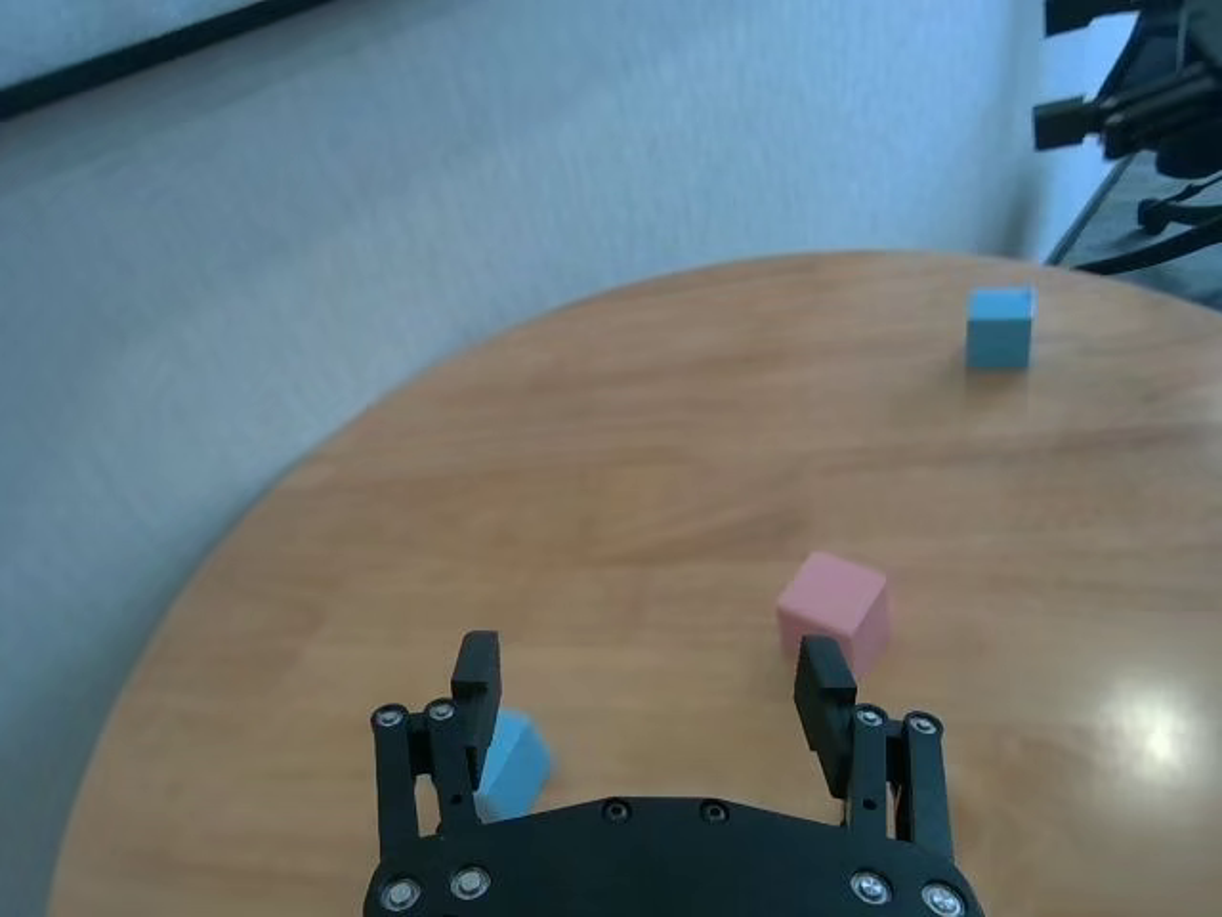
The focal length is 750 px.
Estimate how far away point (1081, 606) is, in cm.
27.3
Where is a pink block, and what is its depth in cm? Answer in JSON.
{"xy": [833, 600], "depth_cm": 26.8}
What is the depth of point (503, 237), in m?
0.598
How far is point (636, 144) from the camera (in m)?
0.681
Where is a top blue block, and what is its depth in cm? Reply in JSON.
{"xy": [1012, 304], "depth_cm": 37.8}
